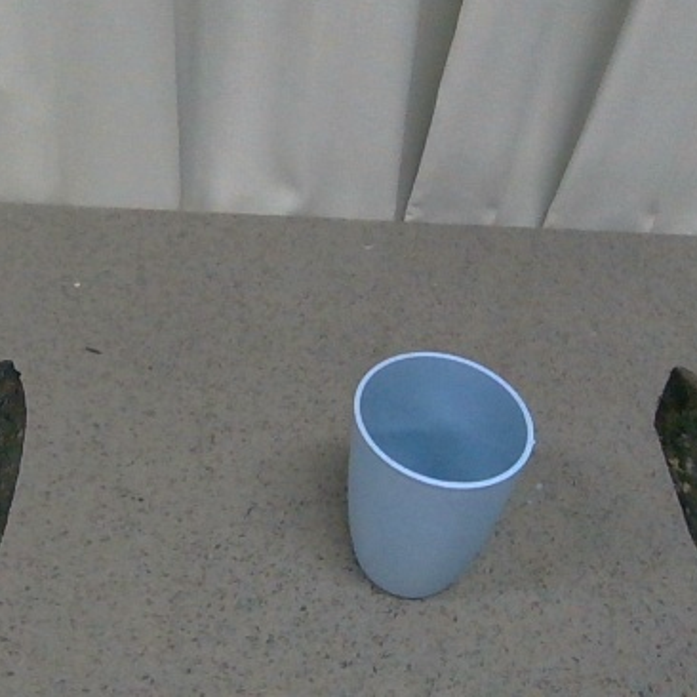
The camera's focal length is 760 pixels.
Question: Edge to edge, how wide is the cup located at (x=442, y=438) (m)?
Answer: My estimate is 0.068 m.

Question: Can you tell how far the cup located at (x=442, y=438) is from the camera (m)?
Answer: It's 0.383 m away.

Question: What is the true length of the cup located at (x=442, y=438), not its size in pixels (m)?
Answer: It measures roughly 0.115 m.

